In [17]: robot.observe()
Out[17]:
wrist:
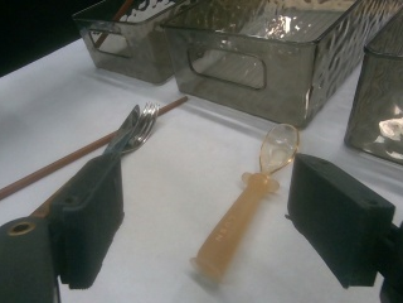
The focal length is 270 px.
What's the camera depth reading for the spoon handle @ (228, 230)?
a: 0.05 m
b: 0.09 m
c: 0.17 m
c

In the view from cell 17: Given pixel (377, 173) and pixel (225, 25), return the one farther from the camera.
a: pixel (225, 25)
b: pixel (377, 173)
a

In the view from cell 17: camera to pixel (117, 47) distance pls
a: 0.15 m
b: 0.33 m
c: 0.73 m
b

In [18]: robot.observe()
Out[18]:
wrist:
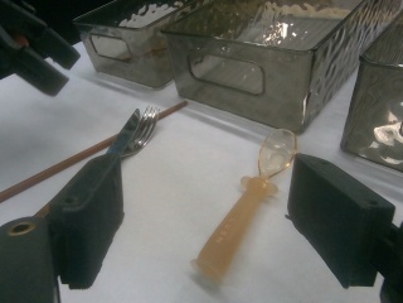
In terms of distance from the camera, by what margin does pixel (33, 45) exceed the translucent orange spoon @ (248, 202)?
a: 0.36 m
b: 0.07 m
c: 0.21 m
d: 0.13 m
b

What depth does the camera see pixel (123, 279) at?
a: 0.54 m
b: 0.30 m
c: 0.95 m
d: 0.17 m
d

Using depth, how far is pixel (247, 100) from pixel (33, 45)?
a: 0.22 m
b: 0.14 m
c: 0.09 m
a

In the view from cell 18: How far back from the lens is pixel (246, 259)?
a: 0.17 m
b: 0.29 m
a

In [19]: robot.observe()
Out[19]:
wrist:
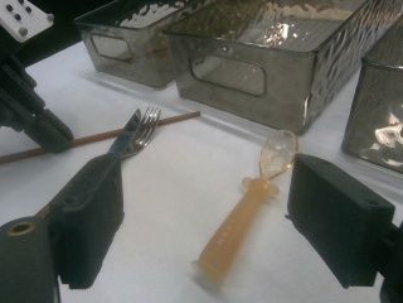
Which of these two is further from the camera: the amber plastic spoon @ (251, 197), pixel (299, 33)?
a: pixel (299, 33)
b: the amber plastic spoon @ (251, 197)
a

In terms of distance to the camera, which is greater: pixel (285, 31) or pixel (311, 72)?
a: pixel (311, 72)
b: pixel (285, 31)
b

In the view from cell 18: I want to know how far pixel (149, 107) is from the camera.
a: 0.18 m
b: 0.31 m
b

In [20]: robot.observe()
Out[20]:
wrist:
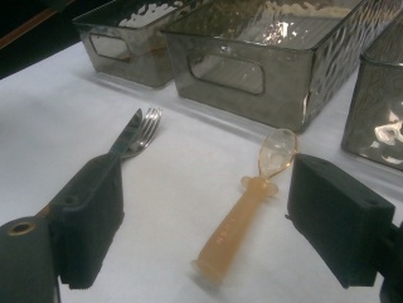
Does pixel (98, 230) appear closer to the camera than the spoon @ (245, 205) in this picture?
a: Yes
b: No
a

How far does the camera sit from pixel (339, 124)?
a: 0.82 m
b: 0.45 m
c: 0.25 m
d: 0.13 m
c

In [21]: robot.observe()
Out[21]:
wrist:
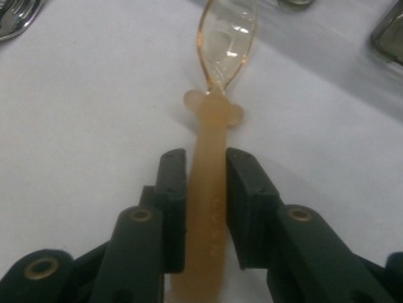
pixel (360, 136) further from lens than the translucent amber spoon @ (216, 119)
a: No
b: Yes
b

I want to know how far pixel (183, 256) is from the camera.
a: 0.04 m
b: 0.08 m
b

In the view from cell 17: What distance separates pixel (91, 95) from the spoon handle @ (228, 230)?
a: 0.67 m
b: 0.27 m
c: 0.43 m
b

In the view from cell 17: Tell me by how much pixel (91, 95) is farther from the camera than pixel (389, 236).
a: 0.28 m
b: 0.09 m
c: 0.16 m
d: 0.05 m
a

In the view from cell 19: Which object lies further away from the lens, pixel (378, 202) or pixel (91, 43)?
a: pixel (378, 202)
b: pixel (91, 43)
b

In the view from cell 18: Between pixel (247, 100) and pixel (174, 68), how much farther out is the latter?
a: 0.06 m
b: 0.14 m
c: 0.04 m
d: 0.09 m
c

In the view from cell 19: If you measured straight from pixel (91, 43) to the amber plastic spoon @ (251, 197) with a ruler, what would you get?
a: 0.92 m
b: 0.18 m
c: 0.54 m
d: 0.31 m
d

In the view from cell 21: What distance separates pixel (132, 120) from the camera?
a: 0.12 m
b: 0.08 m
a

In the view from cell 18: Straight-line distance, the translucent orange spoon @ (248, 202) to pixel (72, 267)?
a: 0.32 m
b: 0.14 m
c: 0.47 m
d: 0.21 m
b

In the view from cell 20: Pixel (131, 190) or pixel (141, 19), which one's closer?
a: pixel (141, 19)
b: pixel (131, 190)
b

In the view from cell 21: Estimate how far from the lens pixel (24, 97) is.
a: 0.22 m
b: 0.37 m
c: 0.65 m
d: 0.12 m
d

